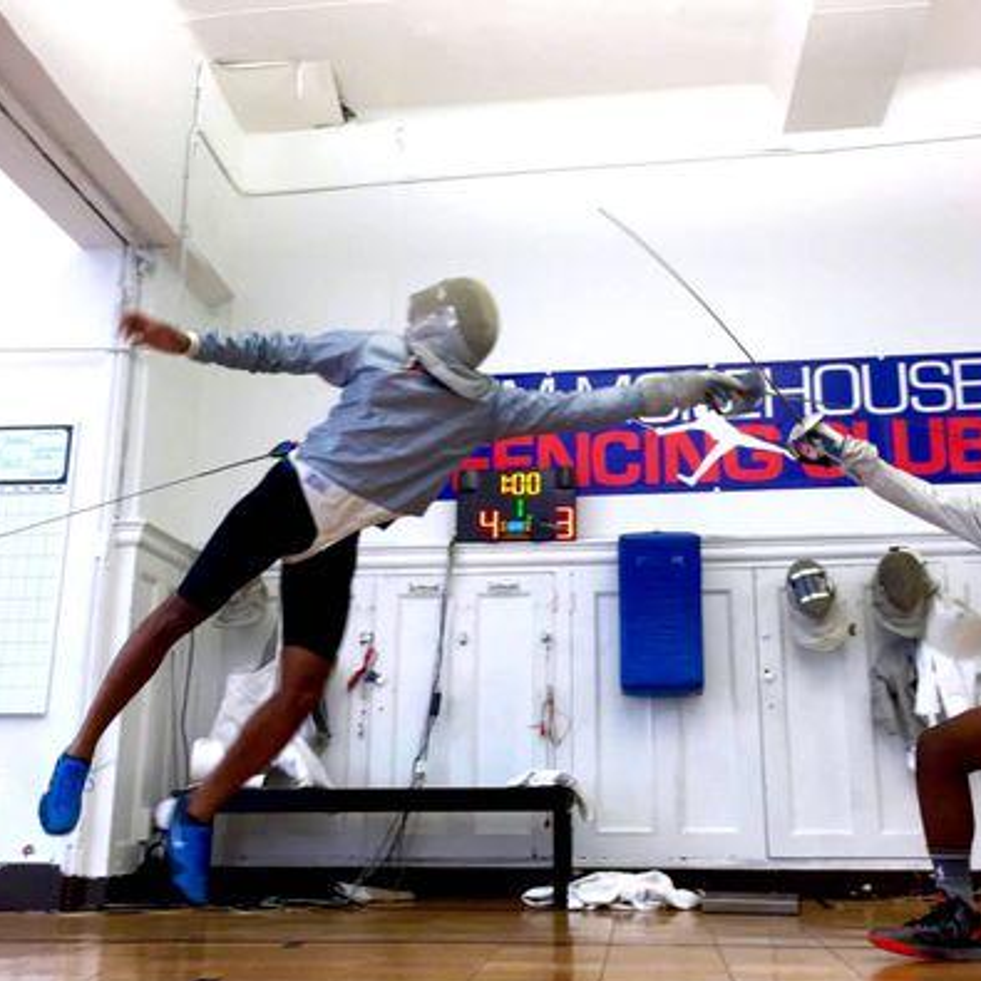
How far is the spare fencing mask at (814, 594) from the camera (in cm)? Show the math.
Opposite edges: (811, 559), (811, 620)
Physical size ≈ 27.2 cm
Size in pixels = 620 − 559 = 61 px
Focal length ≈ 1130 px
Depth = focal length × physical size / size in pixels = 1130 × 27.2 / 61 = 503.9 cm
